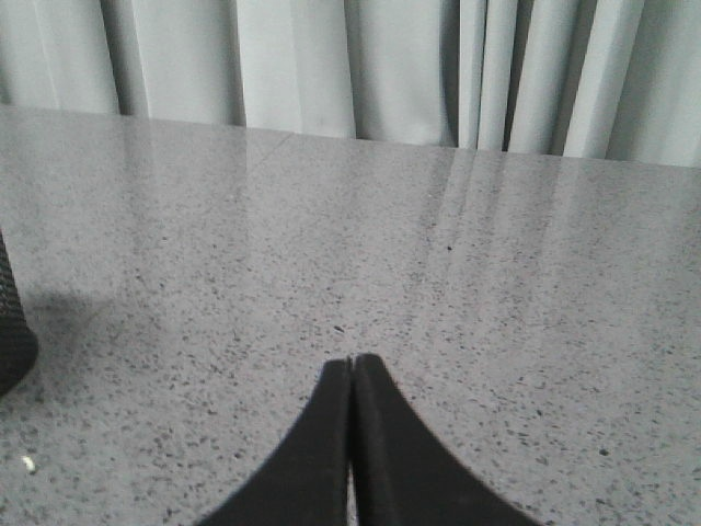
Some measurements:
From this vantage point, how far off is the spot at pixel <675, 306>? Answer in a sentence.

That's 31.0 cm.

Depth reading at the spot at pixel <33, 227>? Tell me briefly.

Approximately 36.6 cm.

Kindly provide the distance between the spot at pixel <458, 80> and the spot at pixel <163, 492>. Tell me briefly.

Around 52.8 cm.

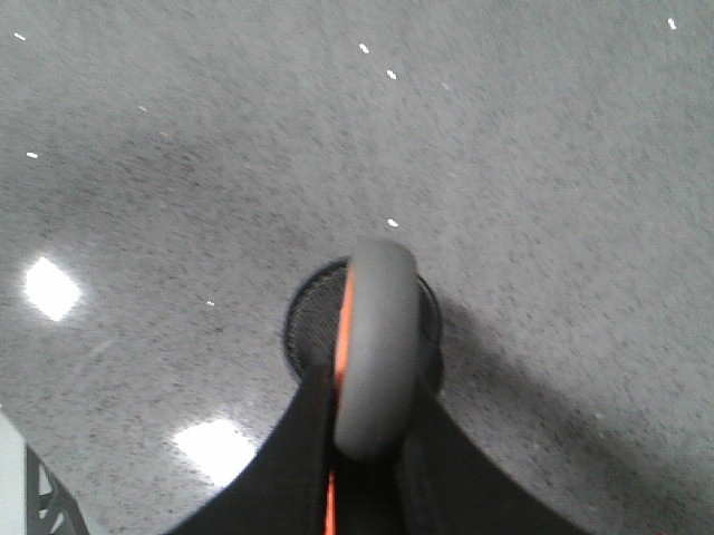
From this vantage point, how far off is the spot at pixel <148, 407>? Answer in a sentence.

That's 40.5 cm.

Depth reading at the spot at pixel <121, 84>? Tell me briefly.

Approximately 56.9 cm.

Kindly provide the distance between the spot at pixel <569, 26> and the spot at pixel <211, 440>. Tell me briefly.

Around 46.6 cm.

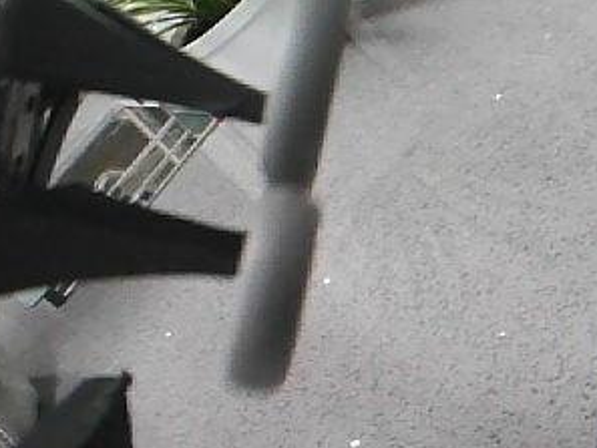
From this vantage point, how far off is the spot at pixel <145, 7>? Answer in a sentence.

That's 110.1 cm.

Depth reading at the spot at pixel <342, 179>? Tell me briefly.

Approximately 89.6 cm.

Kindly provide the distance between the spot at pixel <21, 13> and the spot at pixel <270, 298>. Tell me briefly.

Around 11.2 cm.

